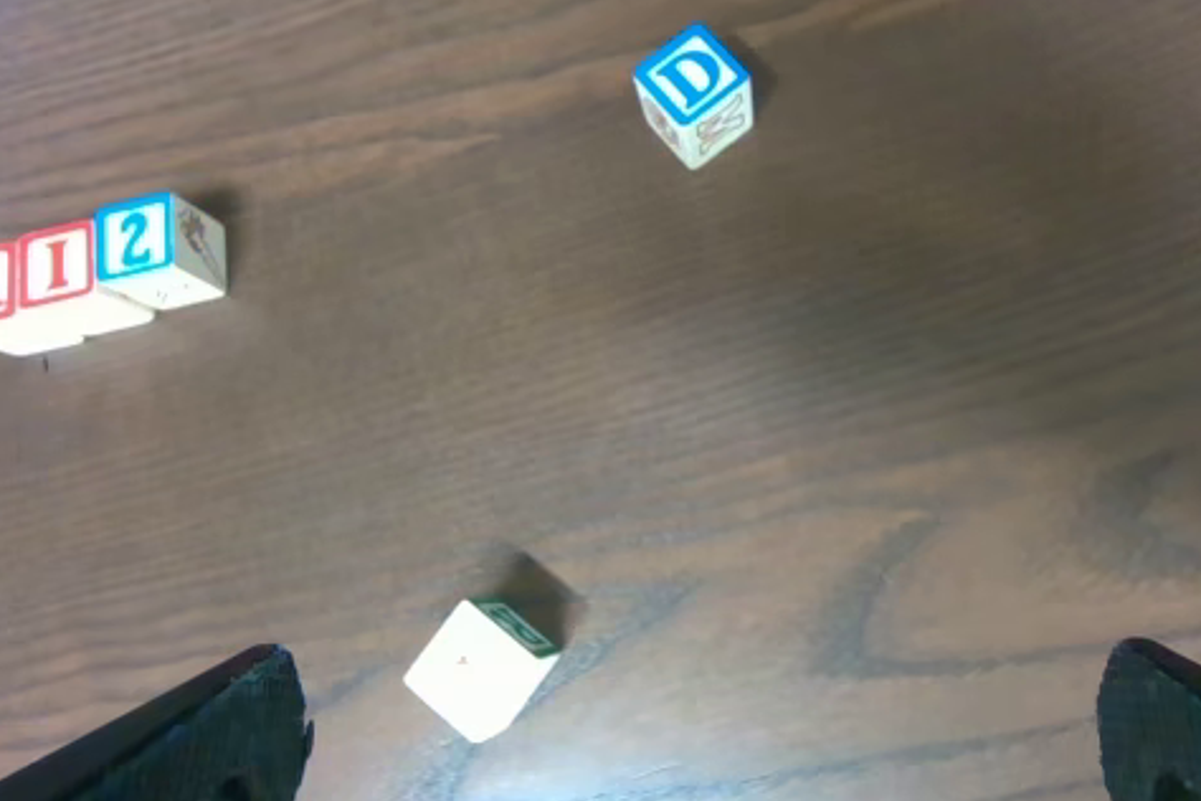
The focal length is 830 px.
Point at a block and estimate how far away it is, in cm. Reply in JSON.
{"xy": [692, 82], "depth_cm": 27.5}
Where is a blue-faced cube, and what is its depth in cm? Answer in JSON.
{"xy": [158, 237], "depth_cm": 28.6}
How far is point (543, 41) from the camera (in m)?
0.320
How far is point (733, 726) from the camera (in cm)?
26.0
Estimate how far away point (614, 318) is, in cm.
29.3
